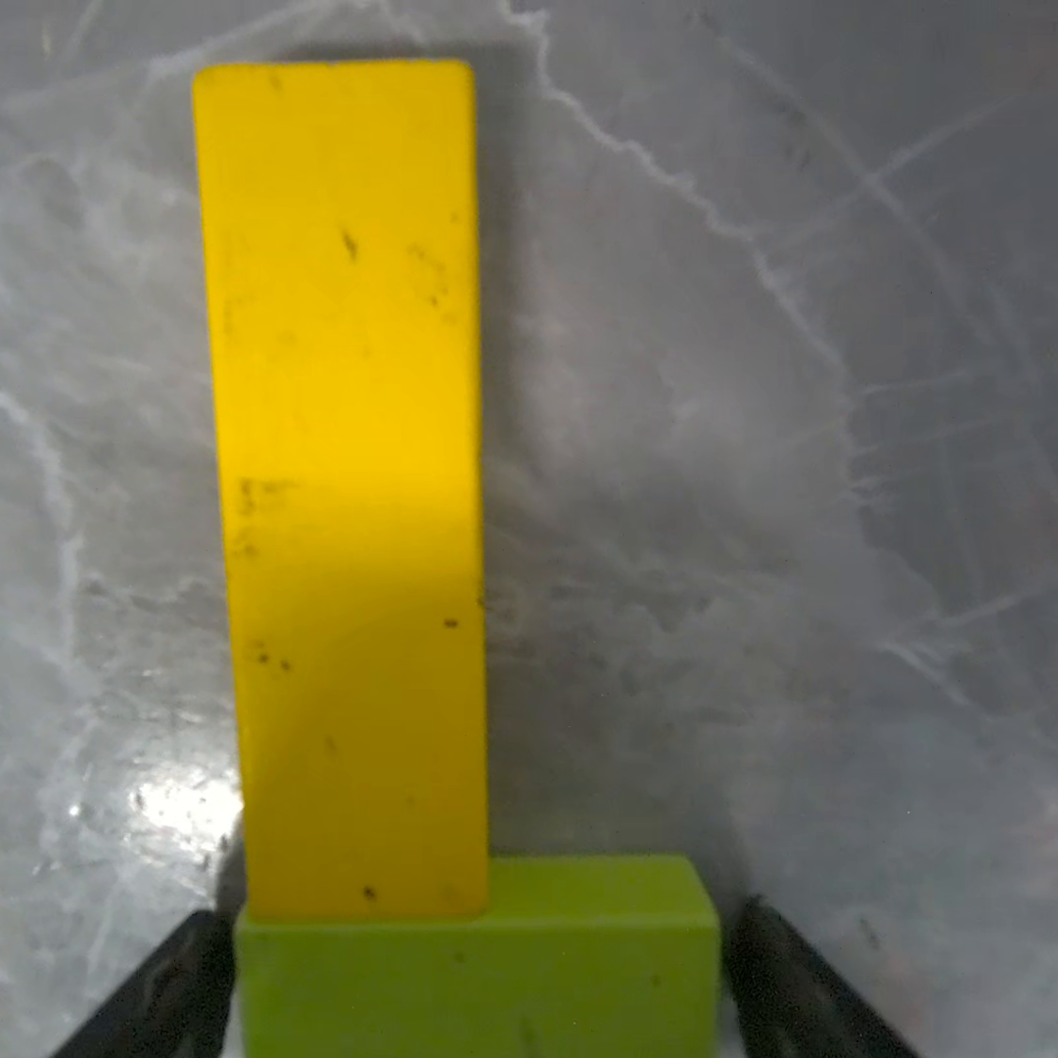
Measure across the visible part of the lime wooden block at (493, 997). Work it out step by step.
True size ≈ 6.0 cm
Edges: (241, 1000), (720, 996)
Apparent size = √((720 - 241)² + (1000 - 996)²) = 479 px
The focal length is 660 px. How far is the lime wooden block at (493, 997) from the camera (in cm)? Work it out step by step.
Depth = focal length × true size / apparent size = 660 × 6.0 / 479 = 8.3 cm
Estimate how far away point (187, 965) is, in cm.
9.0
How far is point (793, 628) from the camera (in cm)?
8.9
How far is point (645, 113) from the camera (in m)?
0.080
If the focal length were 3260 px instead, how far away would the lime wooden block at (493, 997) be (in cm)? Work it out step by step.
Depth = focal length × true size / apparent size = 3260 × 6.0 / 479 = 40.8 cm
